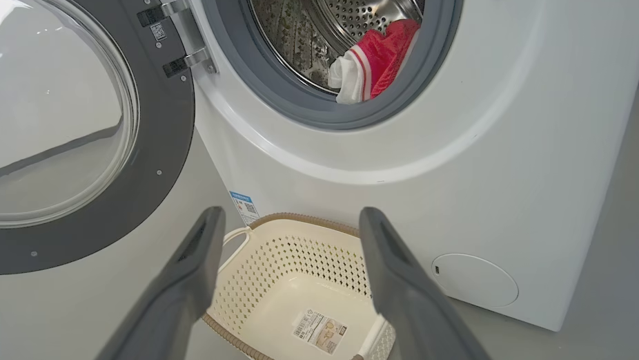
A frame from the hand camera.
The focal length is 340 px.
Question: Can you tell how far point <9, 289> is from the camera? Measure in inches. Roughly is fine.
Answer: approx. 31 in

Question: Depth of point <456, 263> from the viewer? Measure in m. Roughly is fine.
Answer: approx. 0.45 m

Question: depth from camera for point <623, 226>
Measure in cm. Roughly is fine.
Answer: approx. 55 cm

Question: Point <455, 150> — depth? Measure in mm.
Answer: approx. 360 mm

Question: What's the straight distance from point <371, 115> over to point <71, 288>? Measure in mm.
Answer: approx. 788 mm

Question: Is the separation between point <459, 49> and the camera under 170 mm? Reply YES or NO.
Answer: NO

